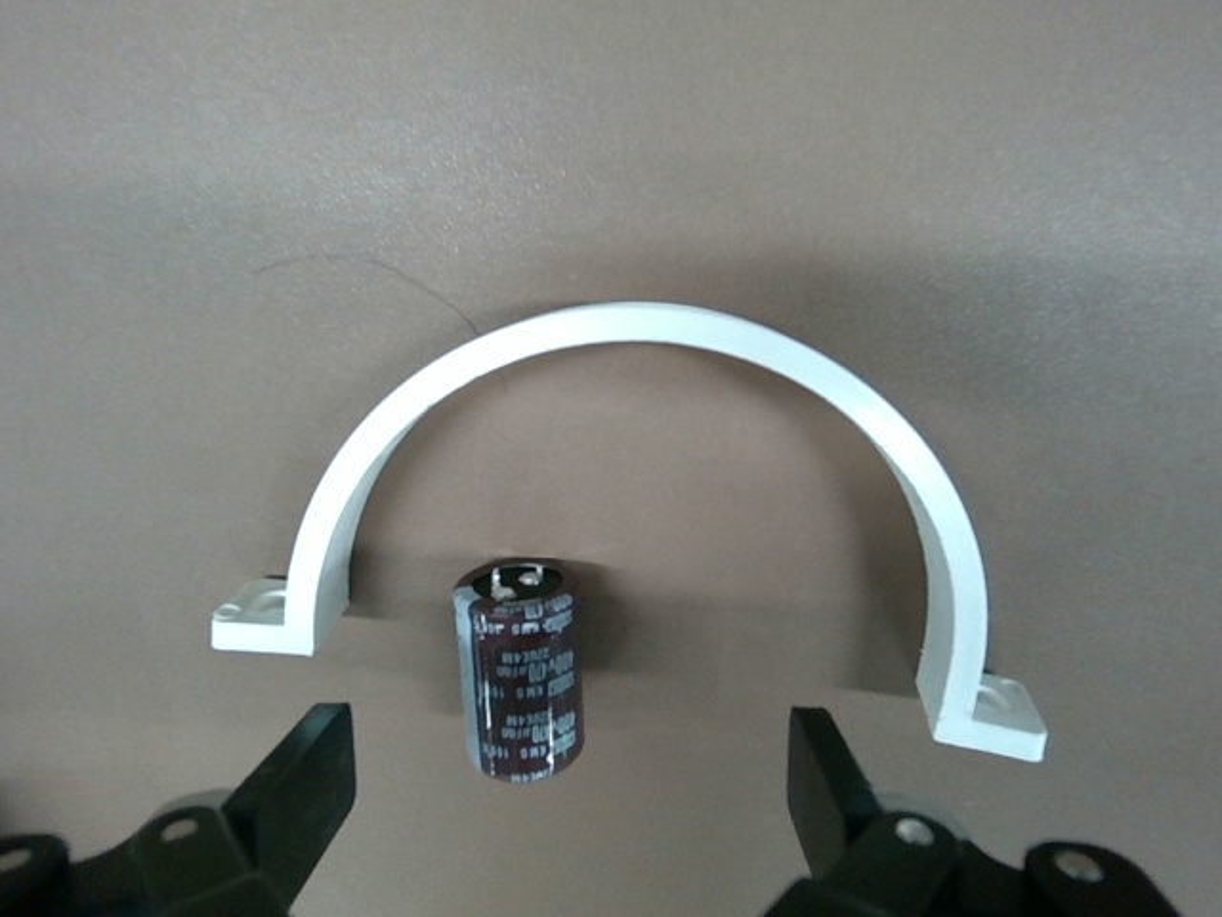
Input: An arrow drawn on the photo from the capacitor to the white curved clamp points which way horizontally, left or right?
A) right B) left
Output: A
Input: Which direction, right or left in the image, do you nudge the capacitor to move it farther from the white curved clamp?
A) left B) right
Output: A
